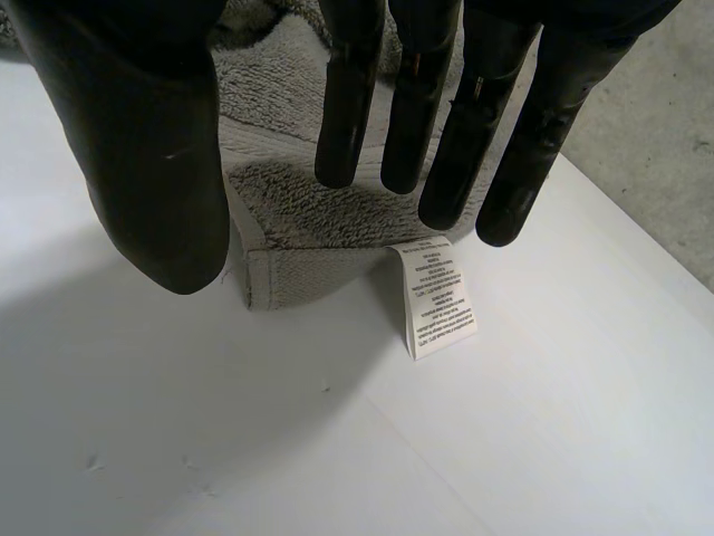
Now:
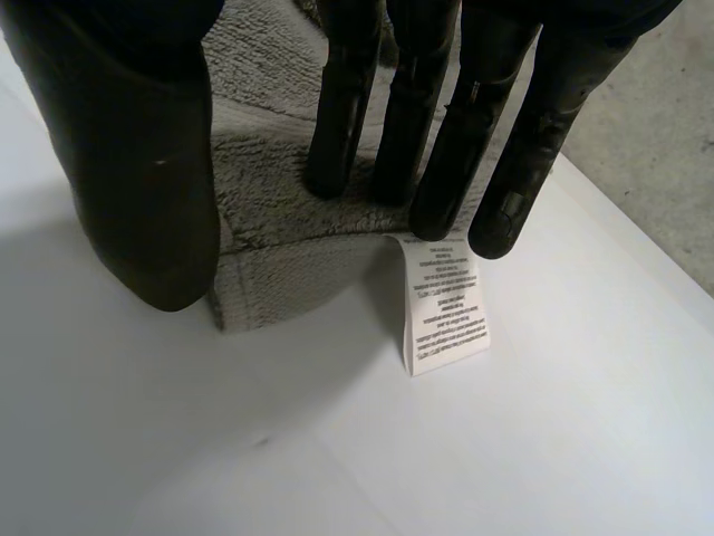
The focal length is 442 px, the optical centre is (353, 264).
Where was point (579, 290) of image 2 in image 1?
[570, 281]
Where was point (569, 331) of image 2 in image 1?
[559, 315]
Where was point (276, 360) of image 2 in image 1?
[329, 332]
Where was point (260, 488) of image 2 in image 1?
[326, 416]
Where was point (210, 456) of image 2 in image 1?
[292, 394]
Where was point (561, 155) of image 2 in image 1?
[561, 155]
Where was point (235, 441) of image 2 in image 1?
[308, 386]
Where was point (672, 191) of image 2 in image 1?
[666, 188]
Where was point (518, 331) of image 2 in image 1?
[513, 314]
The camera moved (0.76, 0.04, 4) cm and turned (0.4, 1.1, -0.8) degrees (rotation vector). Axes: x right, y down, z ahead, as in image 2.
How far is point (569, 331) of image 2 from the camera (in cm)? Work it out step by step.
Match in image 1: (559, 315)
Lens distortion: small
Without the rotation = (559, 315) rotated by (-0.4, -1.1, 0.8) degrees = (548, 320)
Shift in x = 548 − 569 = -21 px
Pixels from centre = 548 − 353 = 195 px
Depth = (focal length × move right − pixels from centre × move ahead) ÷ shift = (442 × 0.76 − 195 × 4) ÷ (-21) = (335.92 − 780) ÷ (-21) = -444.08 ÷ (-21) = 21.1 cm
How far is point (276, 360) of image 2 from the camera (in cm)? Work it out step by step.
Match in image 1: (329, 332)
Lens distortion: small
Without the rotation = (329, 332) rotated by (-0.4, -1.1, 0.8) degrees = (319, 335)
Shift in x = 319 − 276 = 43 px
Pixels from centre = 319 − 353 = -34 px
Depth = (focal length × move right − pixels from centre × move ahead) ÷ shift = (442 × 0.76 − (-34) × 4) ÷ 43 = (335.92 − (-136)) ÷ 43 = 471.92 ÷ 43 = 11.0 cm
